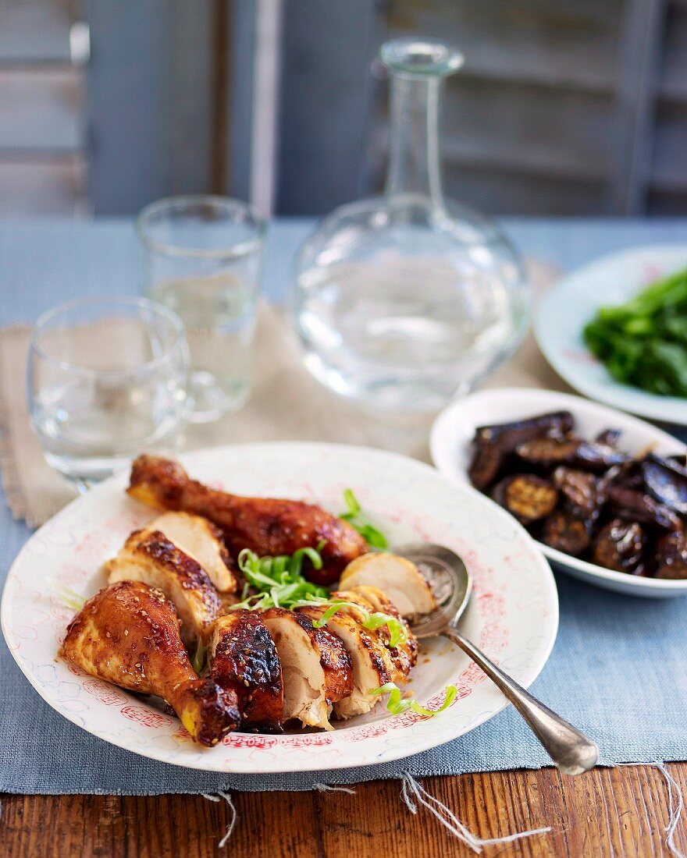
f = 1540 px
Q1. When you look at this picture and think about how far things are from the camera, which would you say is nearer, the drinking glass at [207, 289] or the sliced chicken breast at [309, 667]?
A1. The sliced chicken breast

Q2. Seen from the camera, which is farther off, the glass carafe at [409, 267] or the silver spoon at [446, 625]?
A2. The glass carafe

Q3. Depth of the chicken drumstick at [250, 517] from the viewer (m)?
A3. About 0.77 m

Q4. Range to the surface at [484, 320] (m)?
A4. About 0.98 m

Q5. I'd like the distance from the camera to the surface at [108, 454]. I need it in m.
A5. About 0.86 m

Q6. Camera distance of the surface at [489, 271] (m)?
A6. About 0.99 m

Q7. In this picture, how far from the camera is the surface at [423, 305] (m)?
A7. About 0.99 m

